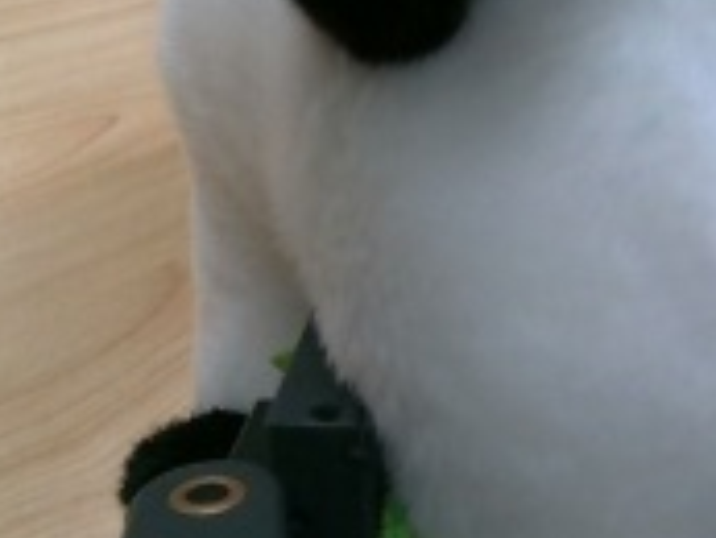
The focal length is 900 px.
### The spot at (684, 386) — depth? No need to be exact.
70 millimetres

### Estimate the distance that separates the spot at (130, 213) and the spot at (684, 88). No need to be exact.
205 millimetres

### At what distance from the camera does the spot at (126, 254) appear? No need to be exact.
251 millimetres

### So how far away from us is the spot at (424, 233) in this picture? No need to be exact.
90 millimetres

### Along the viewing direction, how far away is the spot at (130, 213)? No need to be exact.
264 millimetres

